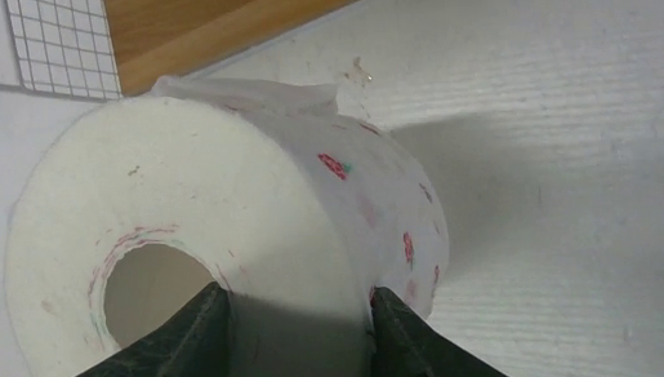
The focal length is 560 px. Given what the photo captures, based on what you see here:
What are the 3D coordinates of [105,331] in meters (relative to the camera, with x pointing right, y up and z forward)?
(-0.060, -0.038, 0.143)

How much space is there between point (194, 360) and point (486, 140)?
21.2cm

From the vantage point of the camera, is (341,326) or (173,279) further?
(173,279)

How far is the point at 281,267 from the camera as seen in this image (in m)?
0.126

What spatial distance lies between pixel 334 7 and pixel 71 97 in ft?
0.730

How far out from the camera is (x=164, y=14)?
34.8 cm

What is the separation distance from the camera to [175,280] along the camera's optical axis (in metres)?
0.144

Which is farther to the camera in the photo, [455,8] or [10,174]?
[10,174]

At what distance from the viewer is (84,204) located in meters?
0.141

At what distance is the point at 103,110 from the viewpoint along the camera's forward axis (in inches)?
5.44

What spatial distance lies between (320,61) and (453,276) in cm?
13.6

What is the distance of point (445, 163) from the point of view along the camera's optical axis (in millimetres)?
283

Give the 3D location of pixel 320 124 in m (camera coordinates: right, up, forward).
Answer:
(-0.004, 0.018, 0.165)

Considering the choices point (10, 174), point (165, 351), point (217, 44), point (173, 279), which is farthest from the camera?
point (10, 174)

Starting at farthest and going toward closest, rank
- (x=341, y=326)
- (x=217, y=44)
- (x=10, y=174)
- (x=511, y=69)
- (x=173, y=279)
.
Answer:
1. (x=10, y=174)
2. (x=217, y=44)
3. (x=511, y=69)
4. (x=173, y=279)
5. (x=341, y=326)

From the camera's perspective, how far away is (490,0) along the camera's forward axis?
10.56 inches

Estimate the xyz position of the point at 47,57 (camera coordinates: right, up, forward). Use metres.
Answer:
(-0.219, 0.101, 0.426)

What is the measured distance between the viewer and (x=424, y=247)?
0.648 ft

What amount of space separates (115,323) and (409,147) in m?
0.185

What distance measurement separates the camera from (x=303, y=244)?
0.124 metres

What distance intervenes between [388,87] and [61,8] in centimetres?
27.2

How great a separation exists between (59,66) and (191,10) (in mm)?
146

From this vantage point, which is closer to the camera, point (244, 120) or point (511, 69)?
point (244, 120)
